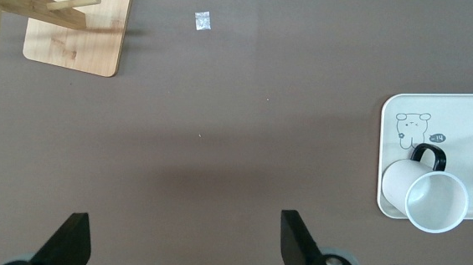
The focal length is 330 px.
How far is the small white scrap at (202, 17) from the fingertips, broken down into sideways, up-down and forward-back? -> Shift 0.0 cm to the right, 16.1 cm up and 39.5 cm forward.
